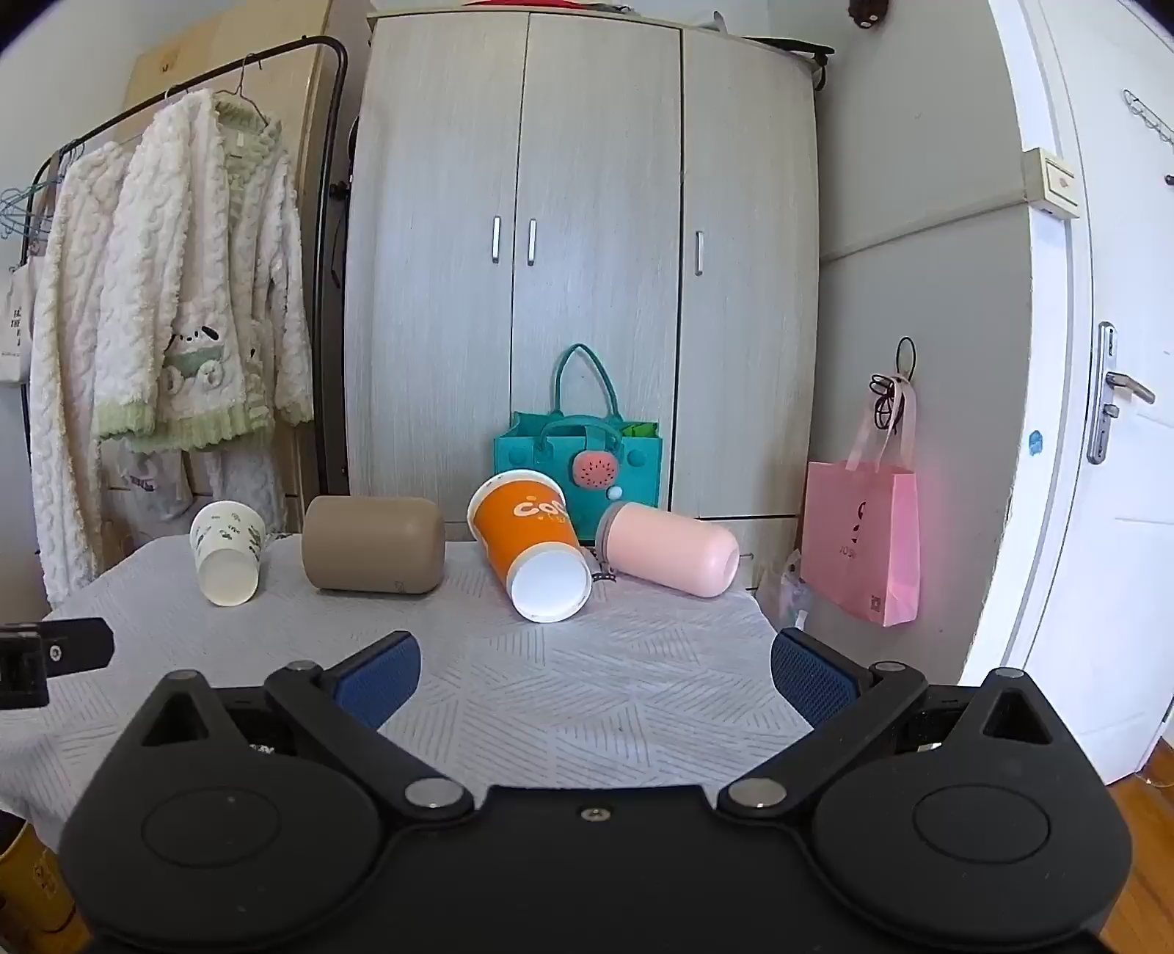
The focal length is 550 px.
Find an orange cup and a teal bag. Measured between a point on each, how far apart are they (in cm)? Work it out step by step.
Orange cup: at (519, 521), depth ≈ 41.1 cm
Teal bag: at (601, 461), depth ≈ 93.7 cm
Difference in the image plane ≈ 11.6 cm
Depth difference = 93.7 − 41.1 = 52.6 cm
Straight-line distance = √(difference in the image plane² + depth difference²) = √(11.6² + 52.6²) = 53.9 cm
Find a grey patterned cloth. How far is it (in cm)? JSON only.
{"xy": [654, 687], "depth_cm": 31.7}
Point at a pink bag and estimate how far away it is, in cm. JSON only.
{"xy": [862, 548], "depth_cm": 89.1}
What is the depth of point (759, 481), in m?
1.247
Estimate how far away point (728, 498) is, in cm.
124.3
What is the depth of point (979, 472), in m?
0.672
